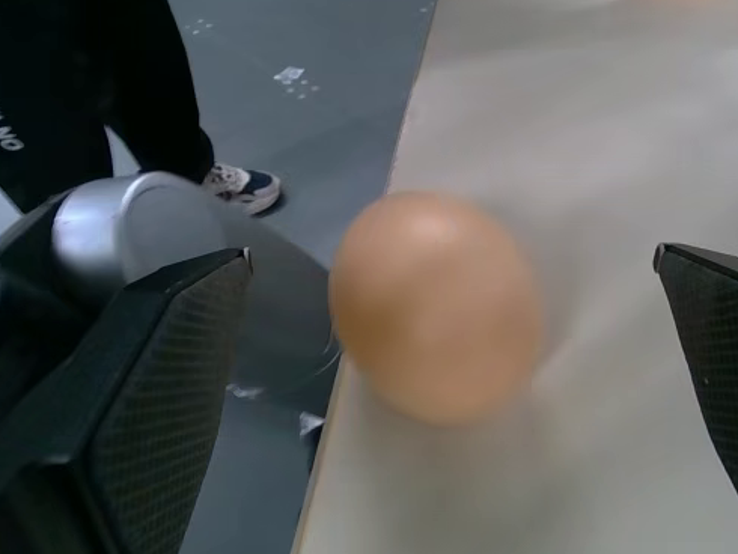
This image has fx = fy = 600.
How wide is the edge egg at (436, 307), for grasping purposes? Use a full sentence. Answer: The edge egg at (436, 307) is approximately 4.4 cm in width.
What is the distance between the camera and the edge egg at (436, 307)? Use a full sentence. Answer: The camera sees the edge egg at (436, 307) at a depth of 11.9 cm.
